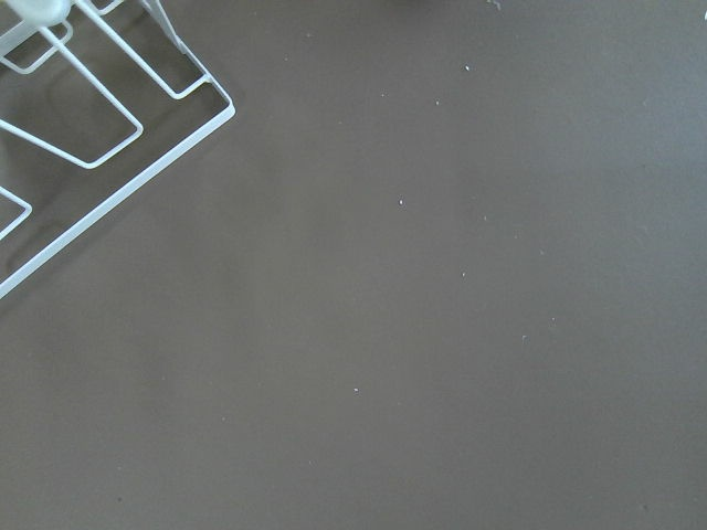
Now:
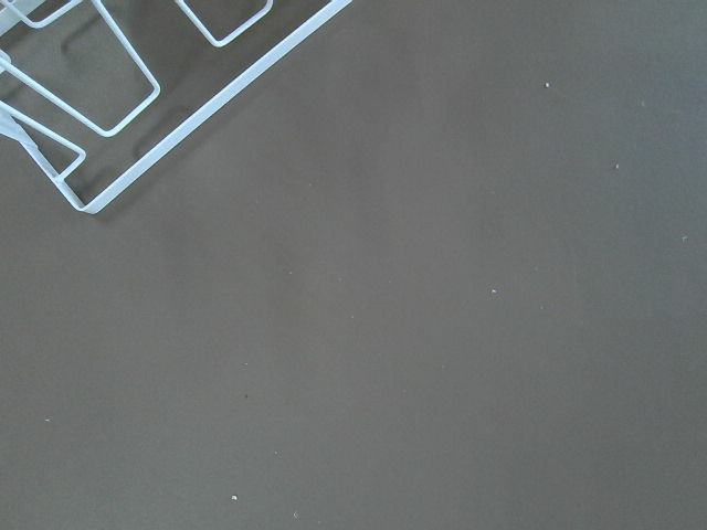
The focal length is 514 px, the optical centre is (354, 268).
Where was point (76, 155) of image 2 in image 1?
out of view
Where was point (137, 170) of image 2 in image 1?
[11, 283]
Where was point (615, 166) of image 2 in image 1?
[462, 273]
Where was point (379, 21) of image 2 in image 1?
[248, 143]
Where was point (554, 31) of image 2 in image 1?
[406, 153]
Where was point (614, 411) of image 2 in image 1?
[466, 497]
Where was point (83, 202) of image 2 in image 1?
out of view
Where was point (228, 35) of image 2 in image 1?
[100, 157]
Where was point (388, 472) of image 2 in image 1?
out of view
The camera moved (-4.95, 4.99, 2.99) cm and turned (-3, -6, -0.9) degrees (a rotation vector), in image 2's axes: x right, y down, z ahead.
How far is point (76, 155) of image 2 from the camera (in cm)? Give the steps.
Match in image 1: out of view, so can't triangulate
Estimated depth ≈ 32.4 cm
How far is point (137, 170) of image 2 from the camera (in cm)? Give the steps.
Match in image 1: (11, 283)
Lens distortion: small
With the camera's turn undone = (11, 283) rotated by (3, 6, 0.9) degrees = (84, 251)
Disparity in y = 251 - 170 = 81 px
Pixels from centre = 251 - 268 = -17 px
Depth = (focal length · move down - pixels from centre · move ahead) / disparity = (514 · 4.99 - (-17) · 2.99) / 81 = (2564.86 - (-50.83)) / 81 = 2615.69 / 81 = 32.3 cm
